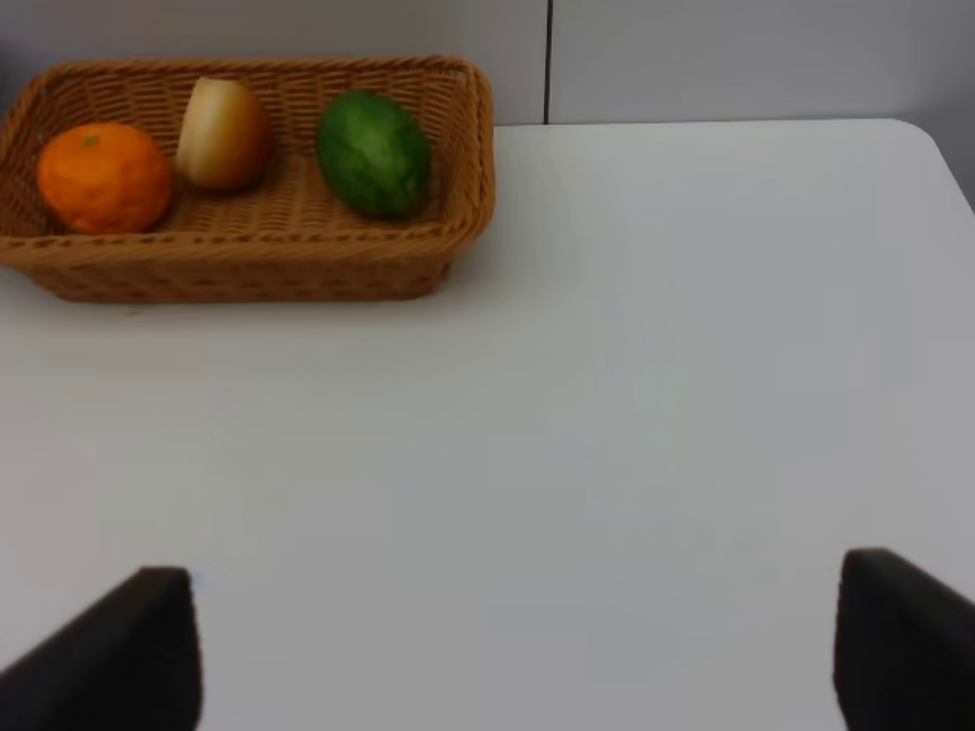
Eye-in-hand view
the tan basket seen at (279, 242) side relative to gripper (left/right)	Left
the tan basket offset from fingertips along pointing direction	38.1 cm
